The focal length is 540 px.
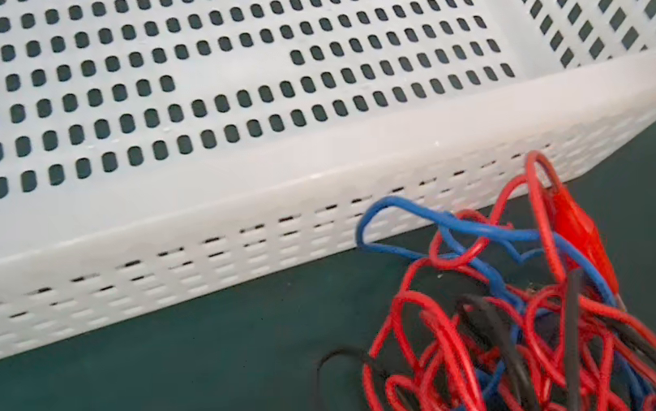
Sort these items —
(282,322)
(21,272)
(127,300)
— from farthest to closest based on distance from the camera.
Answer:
(282,322)
(127,300)
(21,272)

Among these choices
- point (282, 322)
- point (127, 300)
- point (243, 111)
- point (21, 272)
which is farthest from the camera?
point (243, 111)

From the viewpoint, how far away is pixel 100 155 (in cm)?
24.0

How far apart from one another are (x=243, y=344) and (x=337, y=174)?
0.359ft

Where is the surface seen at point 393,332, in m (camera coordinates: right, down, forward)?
(0.025, 0.045, 0.201)

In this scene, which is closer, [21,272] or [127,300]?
[21,272]

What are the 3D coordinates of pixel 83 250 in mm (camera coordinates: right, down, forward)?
(-42, 8, 105)

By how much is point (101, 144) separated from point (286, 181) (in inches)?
6.12

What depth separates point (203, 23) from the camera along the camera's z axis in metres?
0.28

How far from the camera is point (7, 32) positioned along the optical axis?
272 mm

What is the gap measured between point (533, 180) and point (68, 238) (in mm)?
107

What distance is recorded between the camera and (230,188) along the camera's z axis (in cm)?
11.0

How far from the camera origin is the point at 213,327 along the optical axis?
20.5 cm

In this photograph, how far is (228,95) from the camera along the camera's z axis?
0.26 meters

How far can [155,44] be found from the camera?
27.2 centimetres

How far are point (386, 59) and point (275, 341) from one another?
138mm

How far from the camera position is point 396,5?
29.0cm

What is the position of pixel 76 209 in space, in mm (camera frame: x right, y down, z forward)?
(-43, 2, 107)

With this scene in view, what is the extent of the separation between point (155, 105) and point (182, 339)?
0.322 ft

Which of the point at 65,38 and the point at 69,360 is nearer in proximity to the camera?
the point at 69,360

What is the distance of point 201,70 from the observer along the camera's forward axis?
0.868ft

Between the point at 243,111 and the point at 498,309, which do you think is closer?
the point at 498,309

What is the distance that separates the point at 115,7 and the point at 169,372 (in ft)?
0.54
